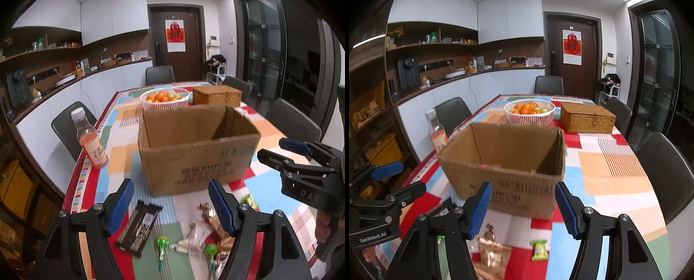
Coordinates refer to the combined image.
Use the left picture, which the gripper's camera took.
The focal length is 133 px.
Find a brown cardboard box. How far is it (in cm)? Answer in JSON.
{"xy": [194, 148], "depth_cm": 20.8}
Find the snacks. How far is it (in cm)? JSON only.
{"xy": [196, 235], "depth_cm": 19.9}
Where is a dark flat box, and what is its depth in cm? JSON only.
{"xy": [139, 228], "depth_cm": 22.5}
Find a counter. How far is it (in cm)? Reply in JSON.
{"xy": [120, 63], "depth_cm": 161.8}
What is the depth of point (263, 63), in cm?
114.0
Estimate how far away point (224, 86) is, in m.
0.702
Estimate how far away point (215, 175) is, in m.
0.267
